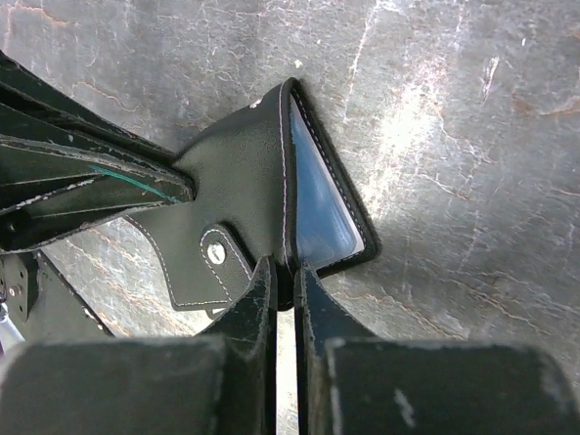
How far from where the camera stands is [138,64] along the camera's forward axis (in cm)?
19.6

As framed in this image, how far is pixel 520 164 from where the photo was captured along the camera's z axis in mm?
107

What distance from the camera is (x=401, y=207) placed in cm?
13.0

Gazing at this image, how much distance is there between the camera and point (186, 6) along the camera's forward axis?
0.17 m

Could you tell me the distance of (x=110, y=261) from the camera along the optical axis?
254 millimetres

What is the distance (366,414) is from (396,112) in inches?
4.36

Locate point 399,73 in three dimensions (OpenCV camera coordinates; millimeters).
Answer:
(35, -46, 122)

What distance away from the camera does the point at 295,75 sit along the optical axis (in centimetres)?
14.4

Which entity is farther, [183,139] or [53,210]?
[183,139]

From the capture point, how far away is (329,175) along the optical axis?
0.14 m

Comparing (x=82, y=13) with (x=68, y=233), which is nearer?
(x=68, y=233)

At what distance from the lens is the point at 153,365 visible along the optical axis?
0.03 m

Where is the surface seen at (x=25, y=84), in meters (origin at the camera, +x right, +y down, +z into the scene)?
(-0.095, -0.048, 0.137)

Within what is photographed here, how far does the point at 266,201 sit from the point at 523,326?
3.64 inches

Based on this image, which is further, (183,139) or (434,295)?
(183,139)

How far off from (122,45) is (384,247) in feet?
0.56

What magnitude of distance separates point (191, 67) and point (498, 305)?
0.512 feet

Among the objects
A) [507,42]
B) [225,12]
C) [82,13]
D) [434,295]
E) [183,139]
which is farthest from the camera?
[82,13]

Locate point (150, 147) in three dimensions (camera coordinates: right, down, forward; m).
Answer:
(-0.060, -0.030, 0.164)

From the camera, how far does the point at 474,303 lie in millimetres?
122

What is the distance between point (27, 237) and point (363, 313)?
0.467ft

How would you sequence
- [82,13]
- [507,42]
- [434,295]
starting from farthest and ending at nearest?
[82,13] > [434,295] > [507,42]

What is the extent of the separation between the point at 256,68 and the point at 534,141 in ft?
0.33
